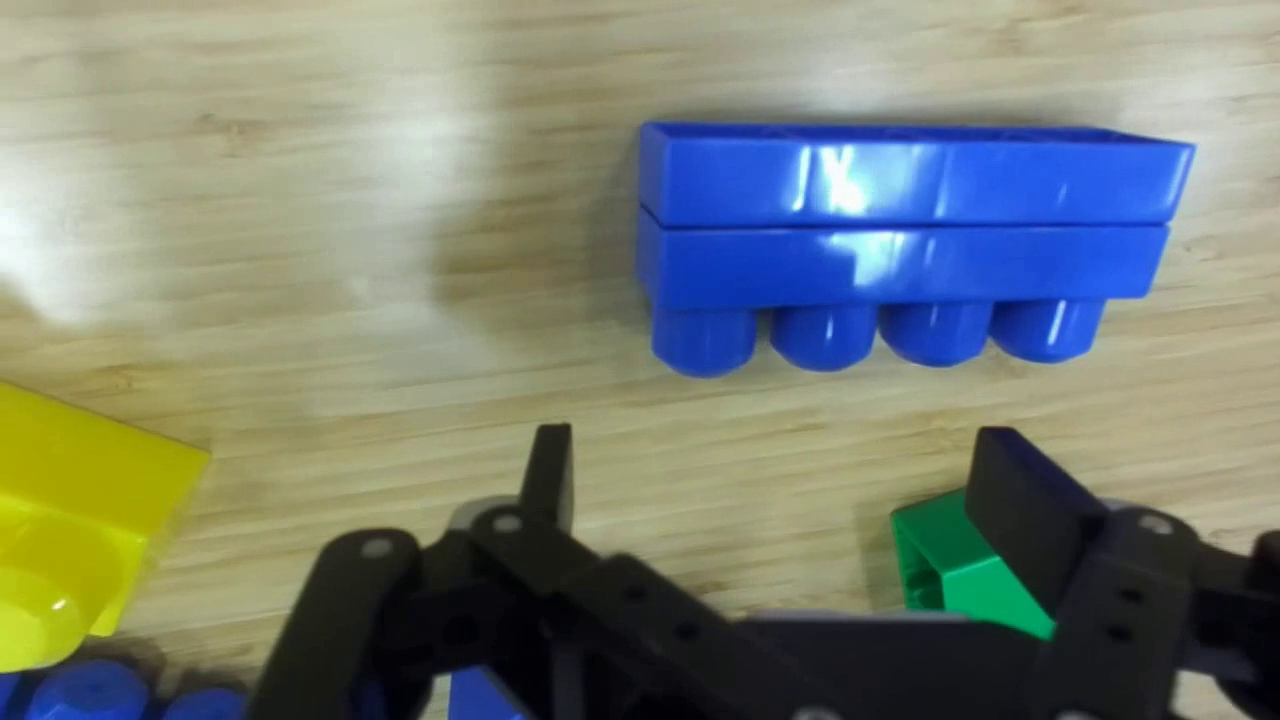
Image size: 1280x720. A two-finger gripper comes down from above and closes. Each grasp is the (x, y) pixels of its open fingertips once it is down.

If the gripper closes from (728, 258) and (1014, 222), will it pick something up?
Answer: No

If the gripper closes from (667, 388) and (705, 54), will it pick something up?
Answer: No

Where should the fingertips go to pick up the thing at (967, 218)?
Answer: [[851, 376], [902, 77]]

